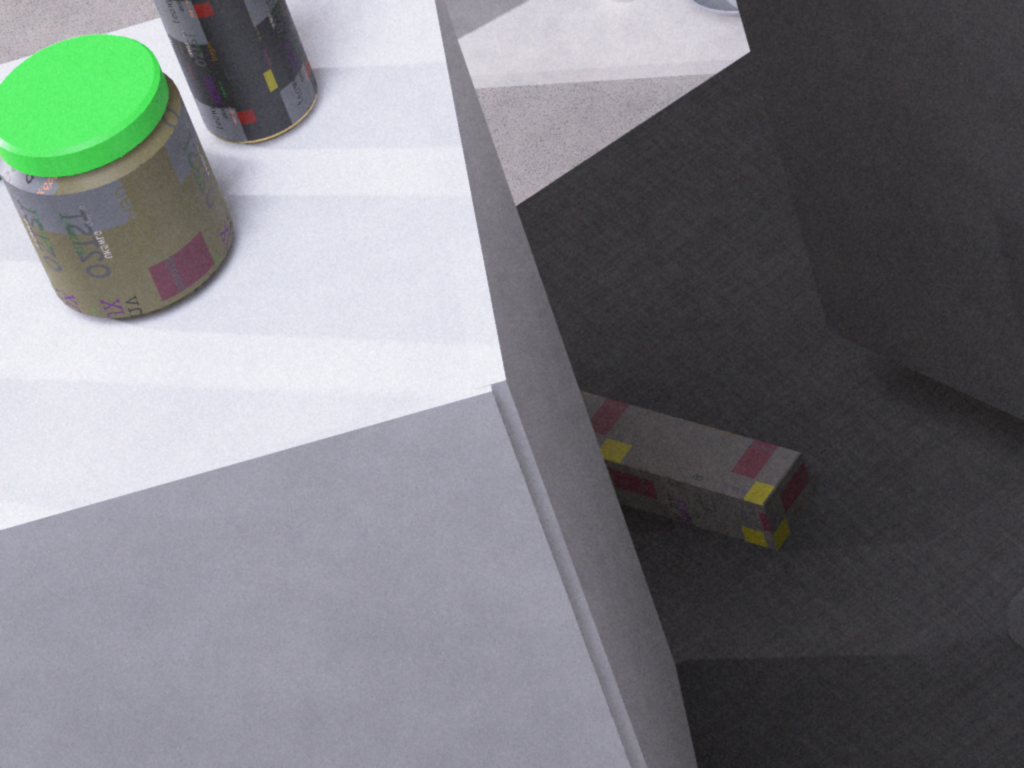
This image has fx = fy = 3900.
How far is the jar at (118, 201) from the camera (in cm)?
163.6
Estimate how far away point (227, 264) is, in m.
1.659
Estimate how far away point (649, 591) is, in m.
2.089
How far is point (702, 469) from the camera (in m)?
2.178
